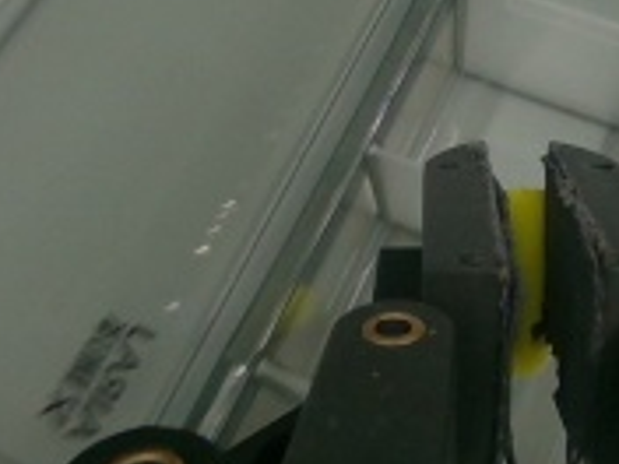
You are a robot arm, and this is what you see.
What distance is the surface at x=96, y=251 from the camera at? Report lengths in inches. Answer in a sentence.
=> In camera coordinates, the surface at x=96, y=251 has a depth of 8.3in.
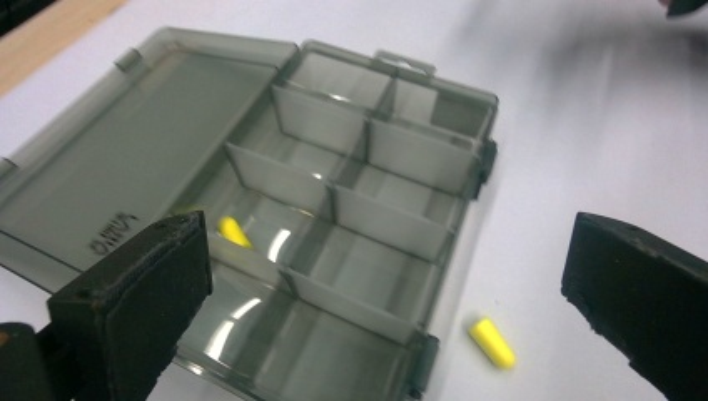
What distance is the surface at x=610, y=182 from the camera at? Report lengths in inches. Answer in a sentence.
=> In camera coordinates, the surface at x=610, y=182 has a depth of 9.4in.
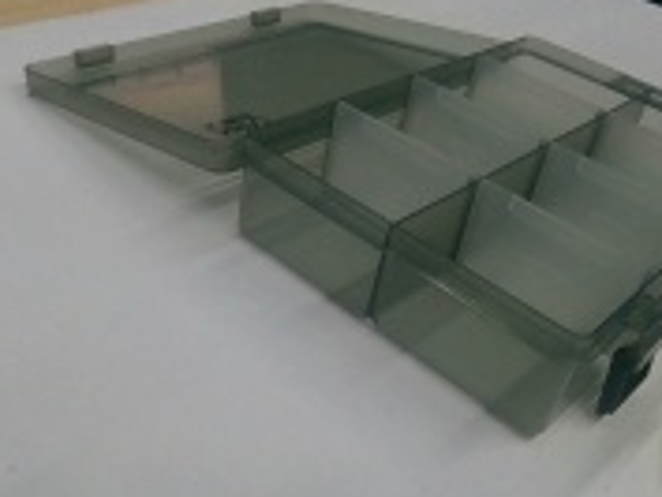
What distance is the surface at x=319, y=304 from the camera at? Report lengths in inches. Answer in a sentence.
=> In camera coordinates, the surface at x=319, y=304 has a depth of 10.8in.
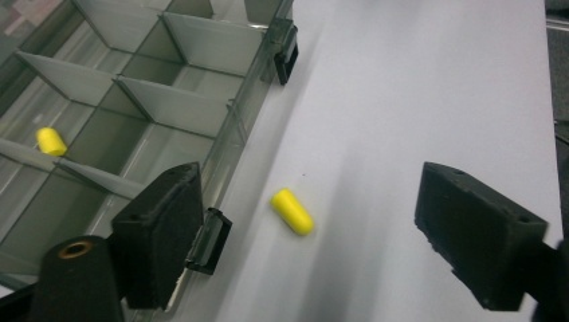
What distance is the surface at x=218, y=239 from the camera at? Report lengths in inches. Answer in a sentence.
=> In camera coordinates, the surface at x=218, y=239 has a depth of 5.3in.
